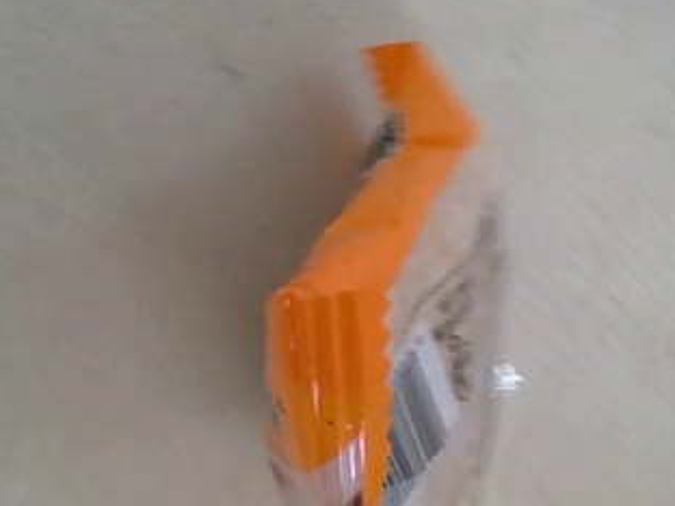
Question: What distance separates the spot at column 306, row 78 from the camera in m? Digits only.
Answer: 0.155

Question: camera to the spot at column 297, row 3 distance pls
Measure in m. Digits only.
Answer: 0.153

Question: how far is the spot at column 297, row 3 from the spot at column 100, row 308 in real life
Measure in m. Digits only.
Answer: 0.064

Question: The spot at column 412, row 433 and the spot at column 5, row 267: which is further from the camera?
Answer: spot at column 412, row 433

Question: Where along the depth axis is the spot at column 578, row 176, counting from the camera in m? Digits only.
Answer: 0.201

